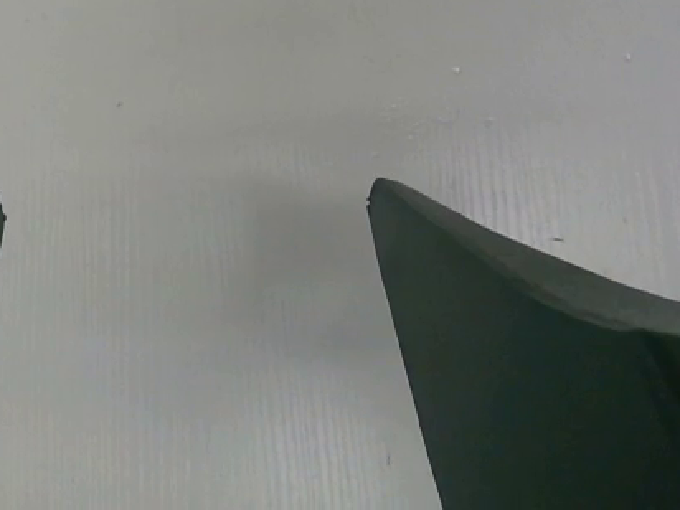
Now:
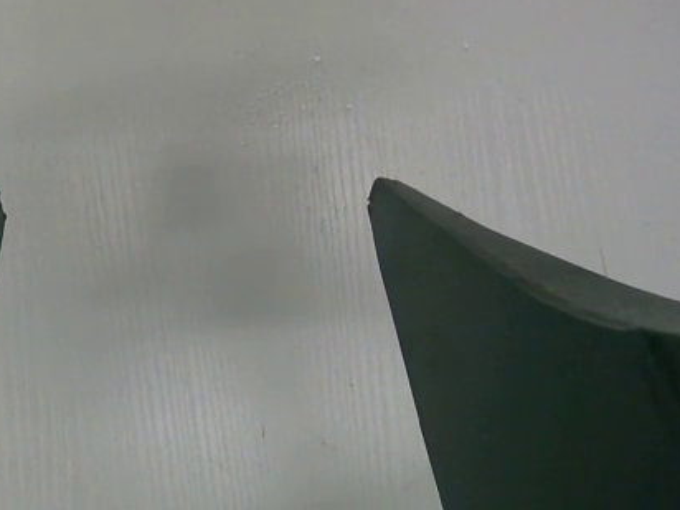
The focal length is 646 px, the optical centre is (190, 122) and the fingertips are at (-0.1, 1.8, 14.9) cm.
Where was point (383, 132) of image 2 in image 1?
[529, 148]
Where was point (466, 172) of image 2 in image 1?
[627, 195]
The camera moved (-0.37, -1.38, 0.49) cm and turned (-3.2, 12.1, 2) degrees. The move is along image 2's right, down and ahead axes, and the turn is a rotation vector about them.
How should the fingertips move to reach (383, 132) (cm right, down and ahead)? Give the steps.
In image 1: (529, 148)
Lens distortion: small
With the camera's turn undone = (529, 148) rotated by (3.2, -12.1, -2) degrees = (370, 103)
Disparity in y = 103 - 132 = -29 px
Pixels from centre = 103 - 122 = -19 px
Depth = (focal length * move down - pixels from centre * move ahead) / disparity = (646 * (-1.38) - (-19) * 0.49) / (-29) = (-891.48 - (-9.31)) / (-29) = -882.17 / (-29) = 30.4 cm
Right of the camera = (x - centre x) * depth / focal length = (383 - 190) * 30.4 / 646 = 9.1 cm
Down from the camera = (y - centre y) * depth / focal length = (132 - 122) * 30.4 / 646 = 0.5 cm
Offset = (right, down, depth) - fingertips = (9.1, 0.5, 30.4) - (-0.1, 1.8, 14.9) = (9.2, -1.3, 15.5) cm
Between the fingers? no
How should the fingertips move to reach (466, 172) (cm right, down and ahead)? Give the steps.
In image 1: (627, 195)
Lens distortion: small
With the camera's turn undone = (627, 195) rotated by (3.2, -12.1, -2) degrees = (451, 141)
Disparity in y = 141 - 172 = -31 px
Pixels from centre = 141 - 122 = 19 px
Depth = (focal length * move down - pixels from centre * move ahead) / disparity = (646 * (-1.38) - 19 * 0.49) / (-31) = (-891.48 - 9.31) / (-31) = -900.79 / (-31) = 29.1 cm
Right of the camera = (x - centre x) * depth / focal length = (466 - 190) * 29.1 / 646 = 12.4 cm
Down from the camera = (y - centre y) * depth / focal length = (172 - 122) * 29.1 / 646 = 2.3 cm
Offset = (right, down, depth) - fingertips = (12.4, 2.3, 29.1) - (-0.1, 1.8, 14.9) = (12.5, 0.5, 14.2) cm
Between the fingers? no
